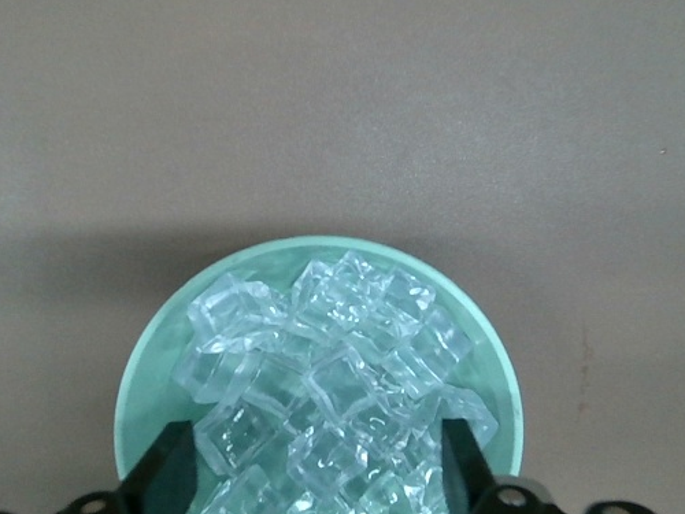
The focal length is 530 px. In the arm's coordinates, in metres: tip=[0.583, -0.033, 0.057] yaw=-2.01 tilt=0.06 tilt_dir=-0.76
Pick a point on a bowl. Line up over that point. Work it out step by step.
Bowl: at (152, 400)
Spot straight below the gripper: (320, 404)
Error right in the picture ≈ -0.057 m
Error up in the picture ≈ 0.008 m
Picture right, in the arm's axes = (cos(yaw), sin(yaw)) = (cos(-2.01), sin(-2.01)) = (-0.425, -0.905)
Picture up, in the arm's axes = (-sin(yaw), cos(yaw)) = (0.905, -0.425)
Move = error right * picture right + error up * picture up = -0.057 * (-0.425, -0.905) + 0.008 * (0.905, -0.425) = (0.031, 0.048) m
New position = tip + move = (0.583, -0.033) + (0.031, 0.048) = (0.614, 0.015) m
Distance to move = sqrt(0.031^2 + 0.048^2) = 0.057 m
Lined up already (within 0.02 m)? 0.057 >= 0.02, so no
